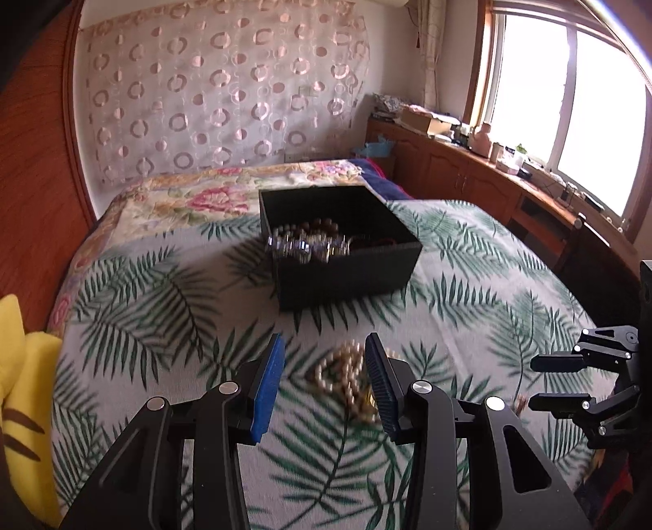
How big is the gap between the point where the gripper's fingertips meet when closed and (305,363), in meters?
0.058

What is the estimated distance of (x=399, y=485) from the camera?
113 millimetres

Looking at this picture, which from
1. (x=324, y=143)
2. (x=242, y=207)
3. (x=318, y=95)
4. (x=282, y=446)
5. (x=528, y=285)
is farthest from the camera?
(x=324, y=143)

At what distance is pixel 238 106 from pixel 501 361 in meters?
2.039

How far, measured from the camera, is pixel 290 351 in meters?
0.185

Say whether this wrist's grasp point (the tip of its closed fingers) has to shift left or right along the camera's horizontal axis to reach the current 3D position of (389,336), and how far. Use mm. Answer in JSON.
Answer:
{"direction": "right", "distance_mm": 54}

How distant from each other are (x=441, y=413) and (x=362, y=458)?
0.102 m

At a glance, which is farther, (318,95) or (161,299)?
(318,95)

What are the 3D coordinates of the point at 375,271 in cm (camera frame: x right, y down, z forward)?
(4.3, -0.5, 20.8)

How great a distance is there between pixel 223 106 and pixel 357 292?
75.36 inches

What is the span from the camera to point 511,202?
101.2cm

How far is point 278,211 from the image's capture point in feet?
0.890

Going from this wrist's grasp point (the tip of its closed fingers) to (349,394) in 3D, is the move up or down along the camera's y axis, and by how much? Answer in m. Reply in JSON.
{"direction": "down", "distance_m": 0.045}

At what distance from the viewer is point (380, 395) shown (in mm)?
81

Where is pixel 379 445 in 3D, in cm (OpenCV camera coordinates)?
(3.6, 11.1, 13.5)

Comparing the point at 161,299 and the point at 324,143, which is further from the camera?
the point at 324,143

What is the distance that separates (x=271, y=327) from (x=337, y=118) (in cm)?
210.9

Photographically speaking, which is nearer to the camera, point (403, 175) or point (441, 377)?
point (441, 377)

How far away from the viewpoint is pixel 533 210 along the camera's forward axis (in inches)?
35.39

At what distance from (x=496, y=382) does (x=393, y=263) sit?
14.5 cm

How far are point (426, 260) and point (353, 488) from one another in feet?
0.820

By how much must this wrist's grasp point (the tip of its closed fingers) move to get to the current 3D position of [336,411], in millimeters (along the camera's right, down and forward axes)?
(8, 56, 22)

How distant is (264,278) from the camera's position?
0.240 m

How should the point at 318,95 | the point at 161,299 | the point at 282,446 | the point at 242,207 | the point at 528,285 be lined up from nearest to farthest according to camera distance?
the point at 282,446
the point at 161,299
the point at 528,285
the point at 242,207
the point at 318,95

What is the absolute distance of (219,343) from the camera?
7.16 inches

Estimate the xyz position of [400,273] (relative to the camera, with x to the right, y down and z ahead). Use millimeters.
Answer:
(69, -4, 223)

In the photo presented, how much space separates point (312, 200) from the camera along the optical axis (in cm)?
27.7
